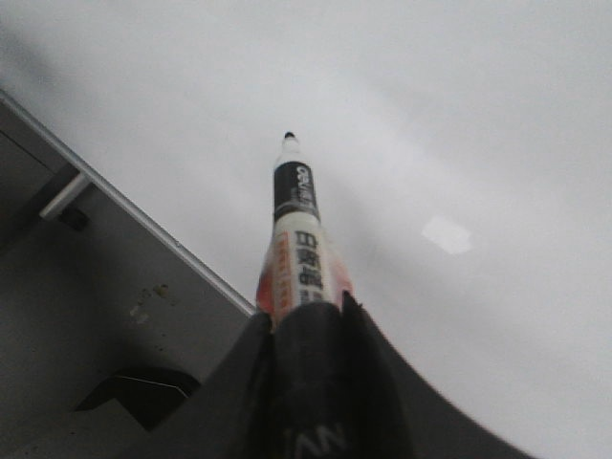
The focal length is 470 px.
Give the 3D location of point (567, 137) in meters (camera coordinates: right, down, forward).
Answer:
(0.120, -0.037, 0.215)

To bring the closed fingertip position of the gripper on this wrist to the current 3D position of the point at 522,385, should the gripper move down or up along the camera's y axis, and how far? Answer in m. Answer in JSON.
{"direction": "down", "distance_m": 0.071}

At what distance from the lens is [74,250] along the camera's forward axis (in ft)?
4.119

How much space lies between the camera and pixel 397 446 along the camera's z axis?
0.207 feet

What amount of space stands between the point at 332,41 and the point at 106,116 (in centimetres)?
26.0

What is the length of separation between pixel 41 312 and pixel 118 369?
271 millimetres

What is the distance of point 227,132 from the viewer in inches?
13.76

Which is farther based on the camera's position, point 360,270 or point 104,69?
point 104,69

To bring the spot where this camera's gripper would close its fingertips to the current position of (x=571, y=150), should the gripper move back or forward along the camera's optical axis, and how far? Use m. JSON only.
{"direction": "forward", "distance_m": 0.100}

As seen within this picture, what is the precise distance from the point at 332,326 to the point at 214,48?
26.4 centimetres

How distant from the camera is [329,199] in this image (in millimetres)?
320

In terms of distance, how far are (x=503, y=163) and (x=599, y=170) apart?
4.1cm

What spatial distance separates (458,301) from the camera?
29.3 cm

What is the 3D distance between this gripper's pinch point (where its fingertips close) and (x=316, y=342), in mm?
23

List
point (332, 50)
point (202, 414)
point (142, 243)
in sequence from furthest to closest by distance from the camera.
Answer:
point (142, 243) → point (332, 50) → point (202, 414)

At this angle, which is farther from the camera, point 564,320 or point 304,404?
point 564,320

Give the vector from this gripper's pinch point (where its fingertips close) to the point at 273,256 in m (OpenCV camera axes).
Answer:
(-0.011, -0.021, 0.018)

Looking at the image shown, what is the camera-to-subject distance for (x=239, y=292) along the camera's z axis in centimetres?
44.2

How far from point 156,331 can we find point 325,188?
0.971 metres

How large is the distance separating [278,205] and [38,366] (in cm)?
122.7

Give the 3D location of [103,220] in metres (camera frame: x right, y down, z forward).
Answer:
(-0.538, 0.005, 1.279)

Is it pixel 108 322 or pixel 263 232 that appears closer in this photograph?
pixel 263 232

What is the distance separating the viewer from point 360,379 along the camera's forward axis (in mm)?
83

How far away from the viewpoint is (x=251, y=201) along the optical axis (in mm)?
369

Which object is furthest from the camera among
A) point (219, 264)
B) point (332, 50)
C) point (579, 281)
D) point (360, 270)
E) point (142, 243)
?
point (142, 243)

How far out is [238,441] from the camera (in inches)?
2.53

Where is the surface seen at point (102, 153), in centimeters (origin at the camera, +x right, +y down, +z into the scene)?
(-20.0, -6.5, 47.3)
